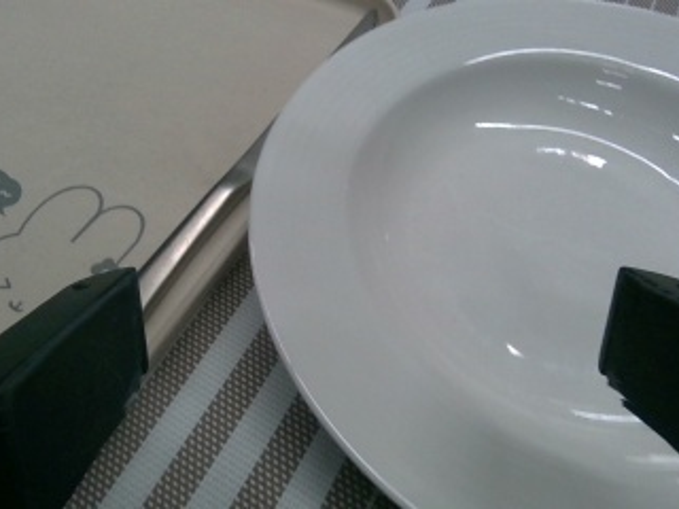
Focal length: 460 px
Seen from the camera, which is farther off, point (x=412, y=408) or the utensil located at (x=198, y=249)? The utensil located at (x=198, y=249)
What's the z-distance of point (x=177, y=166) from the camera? 193 mm
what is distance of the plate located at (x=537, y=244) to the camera 169 mm
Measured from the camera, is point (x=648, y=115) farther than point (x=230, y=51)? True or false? False
